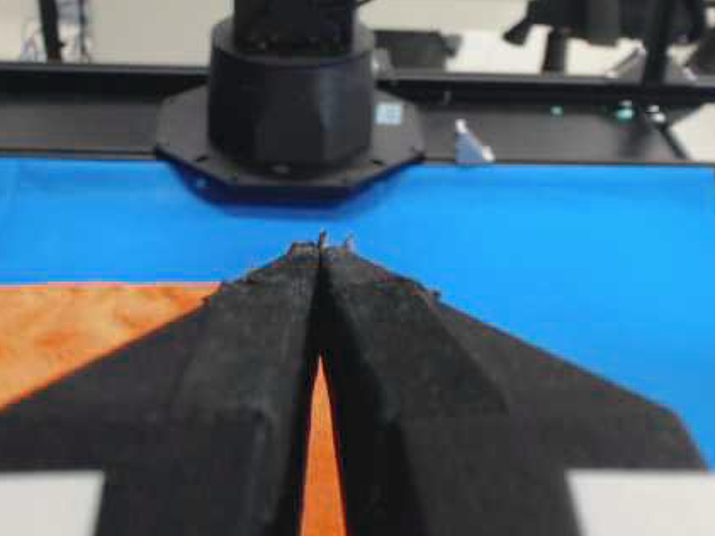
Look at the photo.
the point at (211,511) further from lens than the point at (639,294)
no

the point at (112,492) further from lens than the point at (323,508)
no

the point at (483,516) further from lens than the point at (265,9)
no

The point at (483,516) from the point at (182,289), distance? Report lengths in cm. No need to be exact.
61

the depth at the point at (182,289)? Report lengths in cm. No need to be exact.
67

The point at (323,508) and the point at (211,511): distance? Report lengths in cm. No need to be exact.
46

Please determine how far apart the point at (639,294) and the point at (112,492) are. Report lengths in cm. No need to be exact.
65

